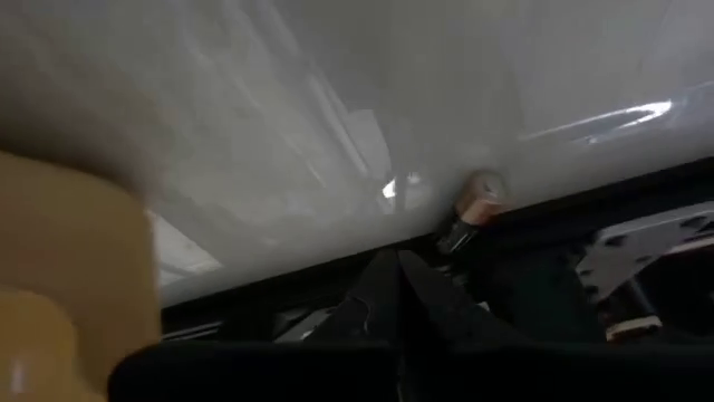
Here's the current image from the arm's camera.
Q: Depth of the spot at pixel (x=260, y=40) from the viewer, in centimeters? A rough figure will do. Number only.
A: 7
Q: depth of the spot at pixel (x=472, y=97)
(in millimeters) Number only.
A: 96
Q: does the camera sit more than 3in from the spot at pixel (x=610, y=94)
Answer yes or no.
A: Yes
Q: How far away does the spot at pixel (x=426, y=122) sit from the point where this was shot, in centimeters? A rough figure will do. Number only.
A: 10
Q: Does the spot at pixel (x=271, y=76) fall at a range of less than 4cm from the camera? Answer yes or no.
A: No
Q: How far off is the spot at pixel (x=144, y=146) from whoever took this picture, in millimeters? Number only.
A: 92
